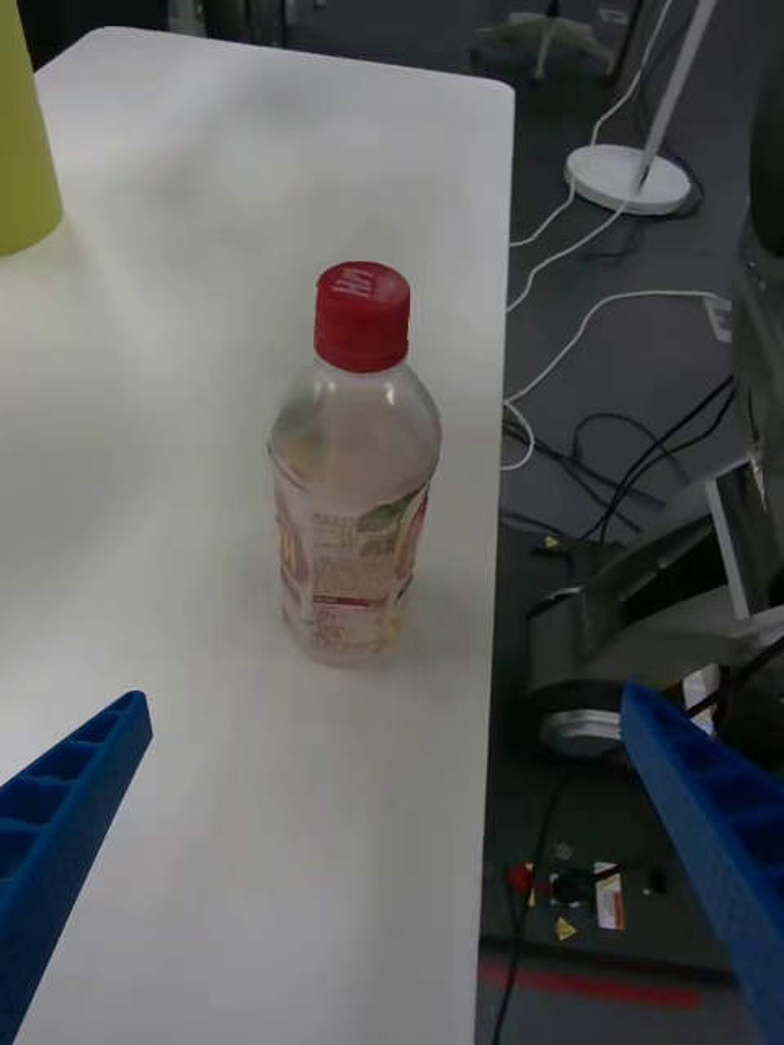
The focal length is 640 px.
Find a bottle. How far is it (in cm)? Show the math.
Location: (355, 454)
Opposite edges: (270, 445), (428, 480)
Size in the image = sqrt((428 - 270)**2 + (480 - 445)**2) = 162 px
Physical size ~ 6.1 cm
Distance = focal length * physical size / size in the image = 640 * 6.1 / 162 = 24.1 cm
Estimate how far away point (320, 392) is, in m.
0.220
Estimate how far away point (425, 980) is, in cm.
26.9
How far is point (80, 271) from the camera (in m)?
0.552
